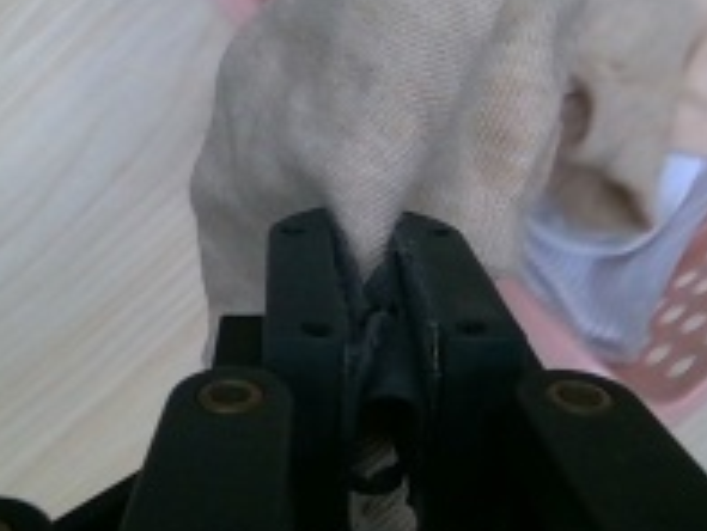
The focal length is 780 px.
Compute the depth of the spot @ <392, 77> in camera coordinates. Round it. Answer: 10 centimeters.
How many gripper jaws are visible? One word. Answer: Two
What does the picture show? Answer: A black gripper holds a greyish-beige cloth over a pink perforated basket with a pale blue fabric item in it, on a light wood-look surface.
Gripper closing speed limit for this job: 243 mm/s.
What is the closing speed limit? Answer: 243 mm/s
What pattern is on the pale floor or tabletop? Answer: Light wood grain streaks
